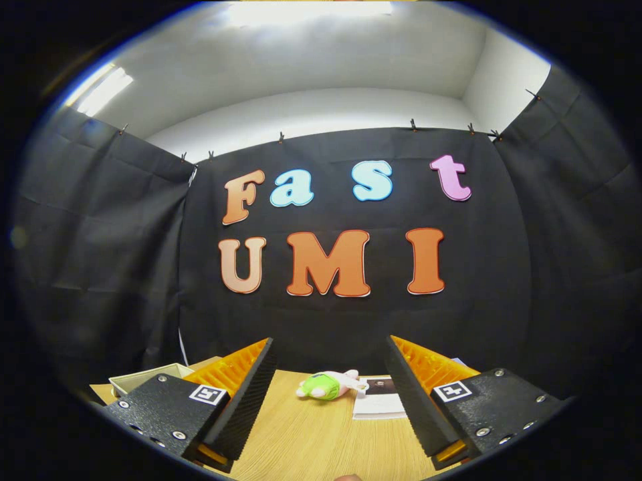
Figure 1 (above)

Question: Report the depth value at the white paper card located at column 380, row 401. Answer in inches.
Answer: 16.4

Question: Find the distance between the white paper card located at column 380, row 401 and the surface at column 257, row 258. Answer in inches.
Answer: 33.7

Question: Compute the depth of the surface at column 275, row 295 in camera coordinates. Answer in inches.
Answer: 37.0

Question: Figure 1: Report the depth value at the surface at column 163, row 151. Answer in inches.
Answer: 44.5

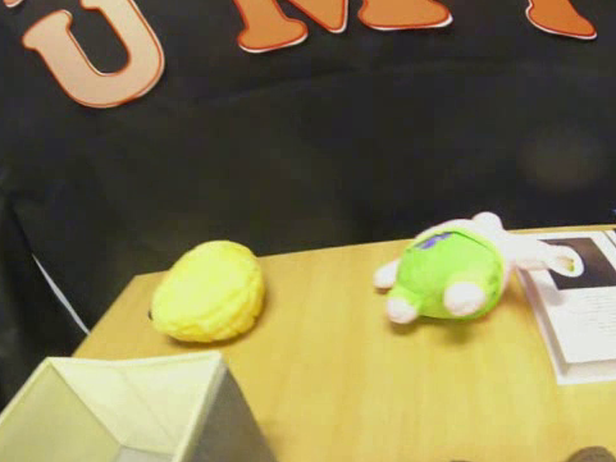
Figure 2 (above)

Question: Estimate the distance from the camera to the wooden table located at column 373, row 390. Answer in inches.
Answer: 15.9

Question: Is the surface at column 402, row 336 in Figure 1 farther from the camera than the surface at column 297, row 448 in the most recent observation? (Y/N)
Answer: Y

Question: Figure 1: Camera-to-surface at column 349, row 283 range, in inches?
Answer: 33.9

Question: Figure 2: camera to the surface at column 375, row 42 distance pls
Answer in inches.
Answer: 23.9

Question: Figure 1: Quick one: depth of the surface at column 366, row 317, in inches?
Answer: 31.7

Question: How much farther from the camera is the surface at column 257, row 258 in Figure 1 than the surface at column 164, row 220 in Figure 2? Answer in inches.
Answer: 6.9

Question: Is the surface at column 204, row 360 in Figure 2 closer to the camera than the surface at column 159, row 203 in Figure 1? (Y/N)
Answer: Y

